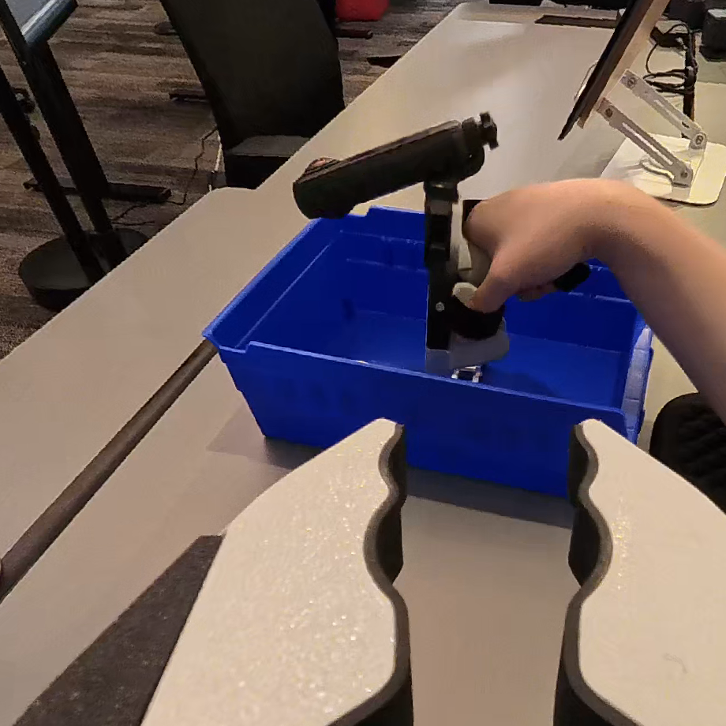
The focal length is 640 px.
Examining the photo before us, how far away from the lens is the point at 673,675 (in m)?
0.06

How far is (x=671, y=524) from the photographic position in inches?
3.42

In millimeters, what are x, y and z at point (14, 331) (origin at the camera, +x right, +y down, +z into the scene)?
(-941, -57, 2076)

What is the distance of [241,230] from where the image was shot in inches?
32.20

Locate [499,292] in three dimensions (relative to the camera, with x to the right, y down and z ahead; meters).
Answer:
(0.093, -0.044, 0.420)

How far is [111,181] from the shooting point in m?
2.88

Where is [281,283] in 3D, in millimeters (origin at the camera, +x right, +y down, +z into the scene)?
(-56, -56, 538)

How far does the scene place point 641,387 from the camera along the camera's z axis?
0.43 meters

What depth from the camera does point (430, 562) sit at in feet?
1.32

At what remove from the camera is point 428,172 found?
416mm

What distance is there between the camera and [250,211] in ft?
2.81

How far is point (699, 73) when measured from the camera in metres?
1.27
